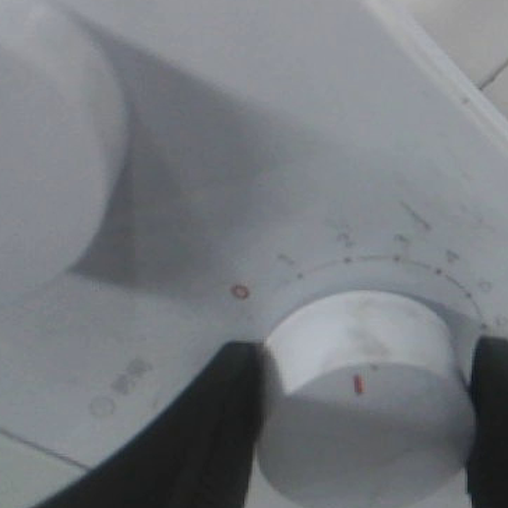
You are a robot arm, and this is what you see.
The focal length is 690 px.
Aligning with the round button at x=18, y=110. Lateral correction? Vertical correction?

I'd say 39 millimeters to the left and 54 millimeters up.

